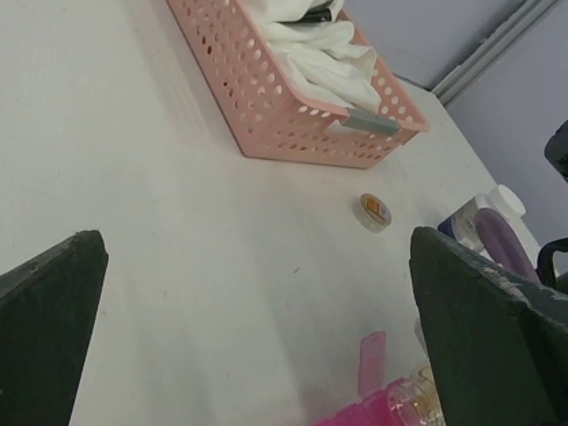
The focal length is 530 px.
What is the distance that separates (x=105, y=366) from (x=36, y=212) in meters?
0.101

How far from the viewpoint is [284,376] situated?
0.350 metres

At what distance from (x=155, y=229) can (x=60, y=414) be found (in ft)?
0.803

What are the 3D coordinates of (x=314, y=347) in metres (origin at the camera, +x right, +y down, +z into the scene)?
(0.021, 0.094, 0.381)

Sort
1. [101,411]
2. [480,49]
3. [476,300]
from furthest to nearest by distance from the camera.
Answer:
[480,49] > [101,411] > [476,300]

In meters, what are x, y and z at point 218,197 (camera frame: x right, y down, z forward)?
(-0.052, -0.013, 0.416)

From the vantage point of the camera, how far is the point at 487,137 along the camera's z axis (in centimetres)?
92.7

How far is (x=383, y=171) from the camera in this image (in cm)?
62.4

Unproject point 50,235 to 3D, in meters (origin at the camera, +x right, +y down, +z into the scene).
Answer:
(-0.136, 0.013, 0.305)

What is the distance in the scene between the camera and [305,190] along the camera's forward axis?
1.629 ft

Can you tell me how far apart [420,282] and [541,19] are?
35.14 inches

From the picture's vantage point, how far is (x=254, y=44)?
45.2 centimetres

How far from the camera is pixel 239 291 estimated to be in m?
0.370

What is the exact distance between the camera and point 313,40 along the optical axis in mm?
538

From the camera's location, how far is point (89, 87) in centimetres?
40.2

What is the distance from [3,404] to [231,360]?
24.7cm

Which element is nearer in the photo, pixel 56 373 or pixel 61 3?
pixel 56 373

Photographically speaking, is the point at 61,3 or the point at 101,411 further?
the point at 61,3

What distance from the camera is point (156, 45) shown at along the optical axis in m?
0.497

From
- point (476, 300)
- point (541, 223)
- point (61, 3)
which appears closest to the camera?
point (476, 300)

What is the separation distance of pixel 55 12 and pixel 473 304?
0.441 m

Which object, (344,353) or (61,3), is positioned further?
(61,3)
